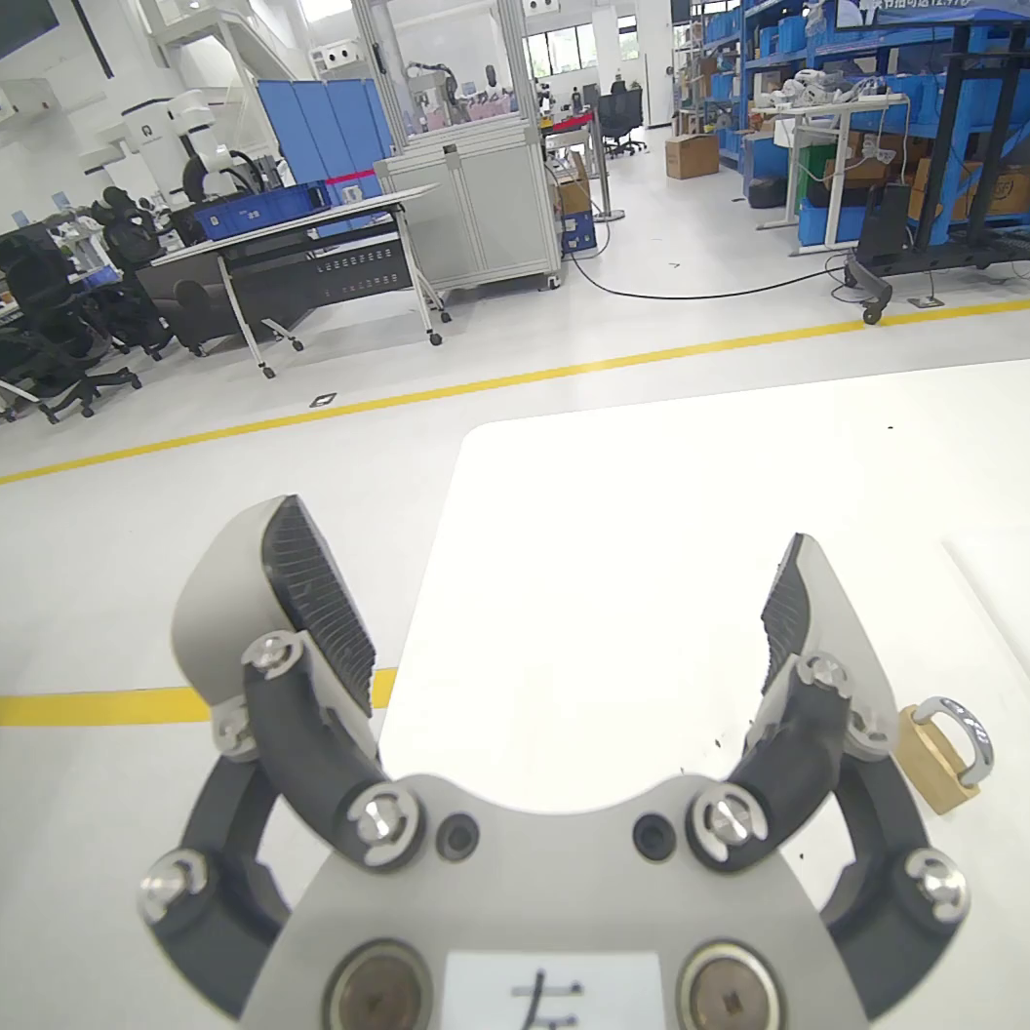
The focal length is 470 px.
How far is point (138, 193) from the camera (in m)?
2.895
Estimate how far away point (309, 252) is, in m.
2.447
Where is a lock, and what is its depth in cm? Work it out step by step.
Position in the image: (924, 752)
Endpoints: (913, 706), (975, 795)
Size in the image = √((975 - 913)² + (795 - 706)²) = 108 px
Actual size ≈ 4.6 cm
Depth = focal length · actual size / size in the image = 470 · 4.6 / 108 = 20.0 cm
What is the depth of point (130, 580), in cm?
158.9
